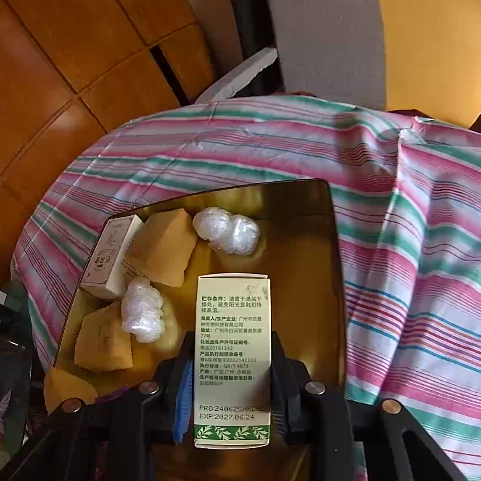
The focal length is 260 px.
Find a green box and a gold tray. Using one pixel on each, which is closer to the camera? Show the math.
Green box: pixel (231, 354), depth ≈ 9.6 cm
Gold tray: pixel (320, 270), depth ≈ 22.8 cm
Depths: 9.6 < 22.8
Closer to the camera: green box
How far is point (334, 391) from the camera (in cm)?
7.6
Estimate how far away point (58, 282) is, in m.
0.380
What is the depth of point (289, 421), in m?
0.068
